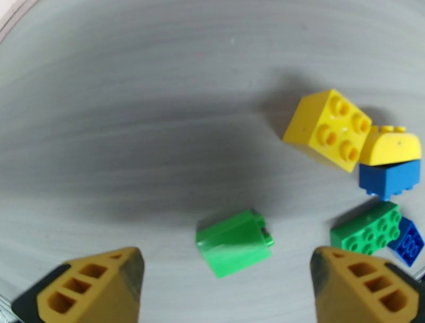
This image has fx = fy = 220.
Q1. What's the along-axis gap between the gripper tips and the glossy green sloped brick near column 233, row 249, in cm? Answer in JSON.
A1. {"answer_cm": 2.5}

